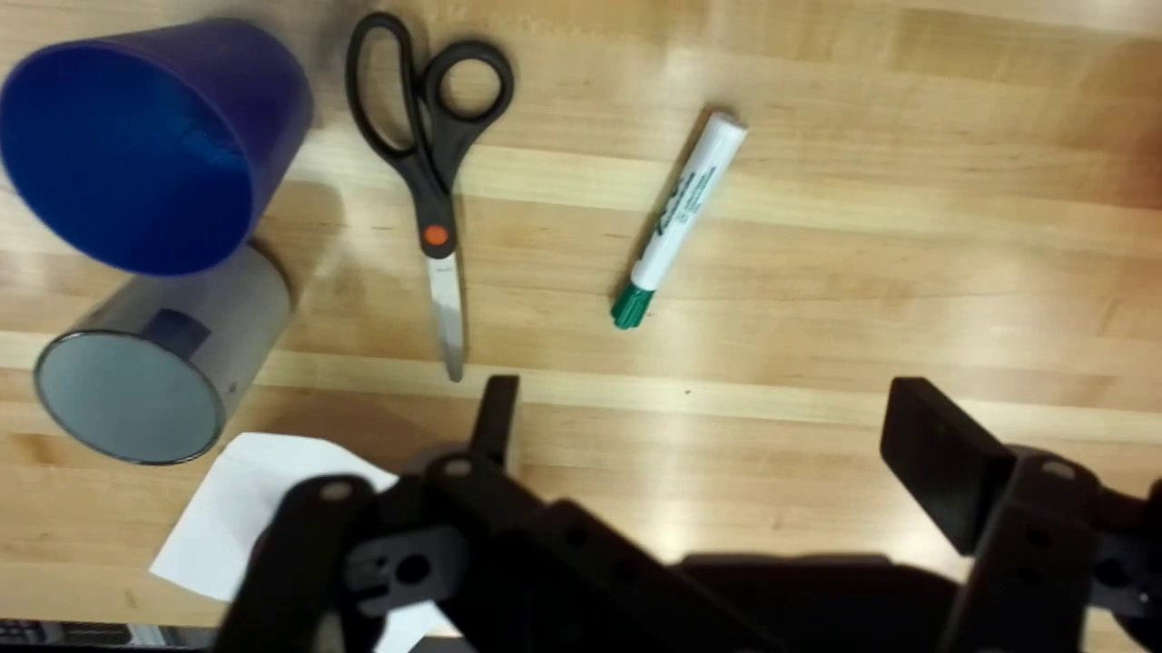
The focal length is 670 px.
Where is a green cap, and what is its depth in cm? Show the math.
Pixel: (632, 307)
Edge pixels: (620, 328), (640, 288)
Size in pixels = √((640 - 620)² + (328 - 288)²) = 45 px
Physical size ≈ 2.5 cm
Distance = focal length × physical size / size in pixels = 670 × 2.5 / 45 = 37.2 cm
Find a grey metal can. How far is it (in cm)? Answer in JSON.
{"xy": [132, 395], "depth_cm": 27.7}
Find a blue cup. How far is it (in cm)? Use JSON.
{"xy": [263, 101], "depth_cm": 25.1}
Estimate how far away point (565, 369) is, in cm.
39.4
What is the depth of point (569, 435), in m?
0.425
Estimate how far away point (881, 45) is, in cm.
29.5
